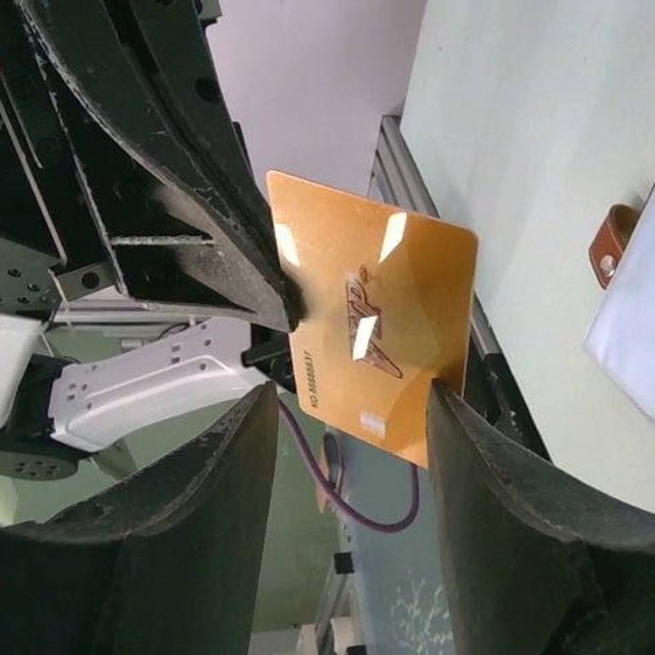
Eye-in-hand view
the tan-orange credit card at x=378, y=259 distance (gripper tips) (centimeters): 4
